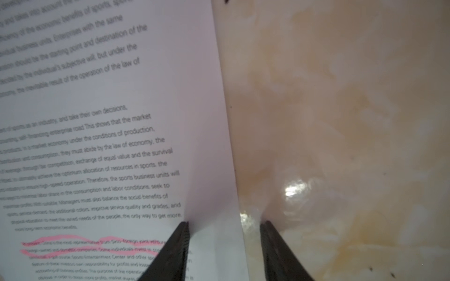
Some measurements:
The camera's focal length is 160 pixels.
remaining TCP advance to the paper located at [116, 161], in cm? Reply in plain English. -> Moving straight along its axis, the tool tip reaches the level of the paper located at [116, 161] after 1.8 centimeters.
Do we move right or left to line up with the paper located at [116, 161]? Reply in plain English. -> To line up with the paper located at [116, 161], the gripper must shift left.
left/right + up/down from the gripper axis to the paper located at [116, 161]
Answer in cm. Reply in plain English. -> Aligning the claw with the paper located at [116, 161] in the tool frame takes 6.3 centimeters left and 3.4 centimeters up.
